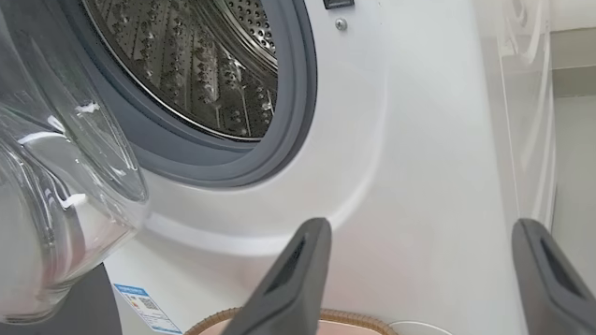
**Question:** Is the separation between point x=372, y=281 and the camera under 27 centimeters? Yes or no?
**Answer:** no

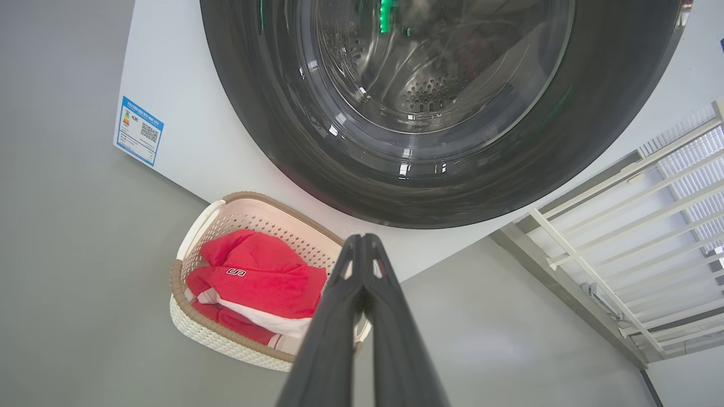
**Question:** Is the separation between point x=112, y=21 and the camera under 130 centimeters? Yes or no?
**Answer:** yes

